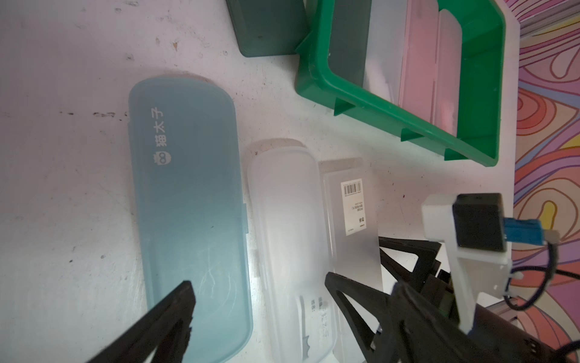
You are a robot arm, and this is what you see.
distance from camera to the green storage box located at (321, 86) ... 6.7 inches
distance from camera to the pink case located at (417, 74) ... 11.4 inches
distance from camera to the blue case located at (192, 217) ... 6.2 inches
the green storage box located at (321, 86) left/right of gripper ... right
